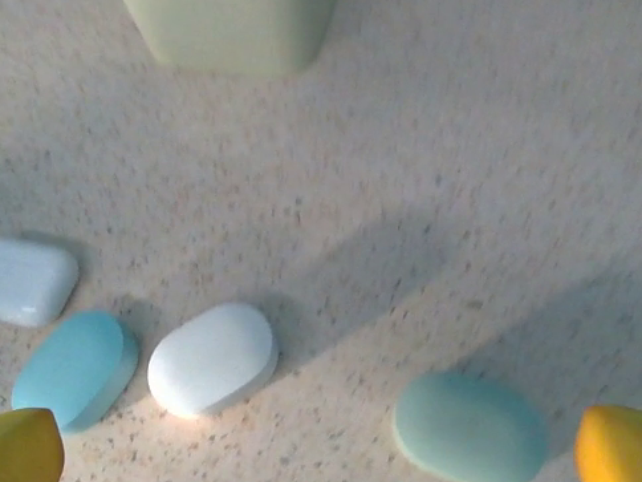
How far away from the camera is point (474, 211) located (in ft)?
0.912

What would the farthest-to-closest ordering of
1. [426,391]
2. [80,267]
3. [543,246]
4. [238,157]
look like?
1. [238,157]
2. [80,267]
3. [543,246]
4. [426,391]

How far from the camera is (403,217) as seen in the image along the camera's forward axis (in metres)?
0.280

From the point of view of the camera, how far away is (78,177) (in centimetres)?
31.6

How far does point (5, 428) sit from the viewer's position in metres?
0.080

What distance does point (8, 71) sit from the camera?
368mm

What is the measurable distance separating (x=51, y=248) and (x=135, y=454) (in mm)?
118

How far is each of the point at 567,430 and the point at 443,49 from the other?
235 millimetres

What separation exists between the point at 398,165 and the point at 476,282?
0.265ft

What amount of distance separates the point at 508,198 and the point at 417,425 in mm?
136

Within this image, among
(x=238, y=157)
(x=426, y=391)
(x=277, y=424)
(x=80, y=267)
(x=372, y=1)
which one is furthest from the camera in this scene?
(x=372, y=1)

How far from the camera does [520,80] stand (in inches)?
12.49

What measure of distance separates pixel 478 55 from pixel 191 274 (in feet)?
0.731

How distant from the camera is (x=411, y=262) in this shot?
26.8 cm

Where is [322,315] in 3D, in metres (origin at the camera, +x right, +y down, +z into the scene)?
(0.001, 0.037, 0.259)

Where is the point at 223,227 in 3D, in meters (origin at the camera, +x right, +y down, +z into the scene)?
(-0.054, -0.007, 0.289)

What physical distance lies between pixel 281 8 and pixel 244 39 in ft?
0.110

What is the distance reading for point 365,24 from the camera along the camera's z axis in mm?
353

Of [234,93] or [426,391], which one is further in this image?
[234,93]

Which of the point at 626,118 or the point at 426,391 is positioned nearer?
the point at 426,391

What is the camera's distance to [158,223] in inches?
11.58

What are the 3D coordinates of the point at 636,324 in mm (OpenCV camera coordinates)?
(146, 39, 242)

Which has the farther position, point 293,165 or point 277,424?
point 293,165
